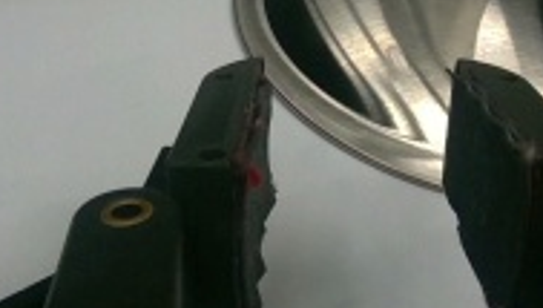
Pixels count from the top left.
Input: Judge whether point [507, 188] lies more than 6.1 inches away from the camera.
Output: no
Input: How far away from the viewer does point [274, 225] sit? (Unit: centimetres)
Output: Around 14.3 centimetres.
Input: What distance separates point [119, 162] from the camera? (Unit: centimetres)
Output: 15.0 centimetres.
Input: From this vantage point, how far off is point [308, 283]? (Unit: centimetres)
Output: It's 13.4 centimetres away.
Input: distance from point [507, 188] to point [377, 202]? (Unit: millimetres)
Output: I'd say 70 millimetres.
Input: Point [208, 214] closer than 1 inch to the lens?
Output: no
